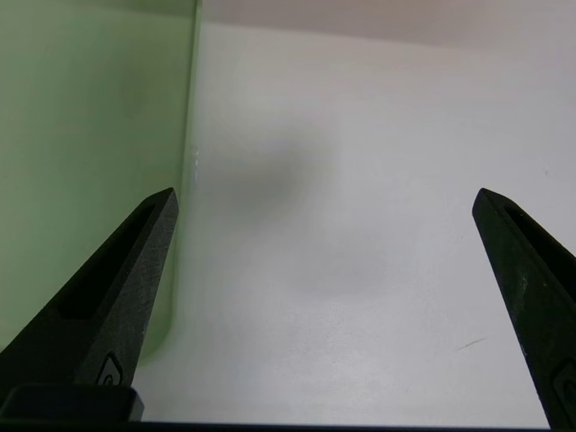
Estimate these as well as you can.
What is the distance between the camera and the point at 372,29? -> approximately 27.2 cm
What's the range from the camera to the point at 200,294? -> approximately 25.0 cm
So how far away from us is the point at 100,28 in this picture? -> approximately 25.2 cm
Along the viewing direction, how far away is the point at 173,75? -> approximately 25.5 cm
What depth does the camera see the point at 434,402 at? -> approximately 26.0 cm
